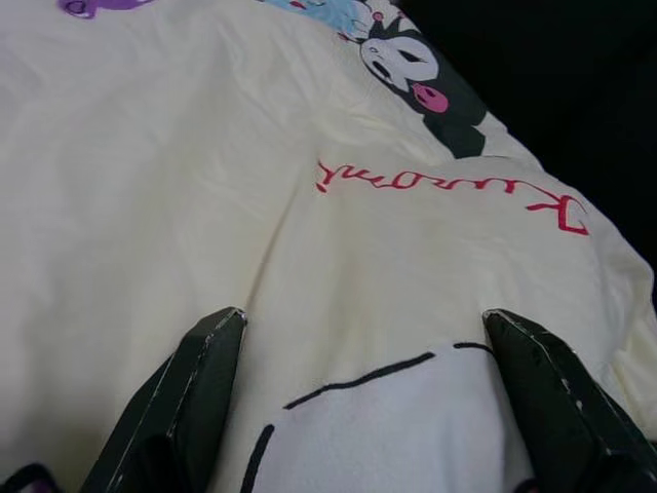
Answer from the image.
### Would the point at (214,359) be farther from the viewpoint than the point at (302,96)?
No

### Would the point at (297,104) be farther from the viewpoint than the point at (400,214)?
Yes

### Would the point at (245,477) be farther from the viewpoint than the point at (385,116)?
No

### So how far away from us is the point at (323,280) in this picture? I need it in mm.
129

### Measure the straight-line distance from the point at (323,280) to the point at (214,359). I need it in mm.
49

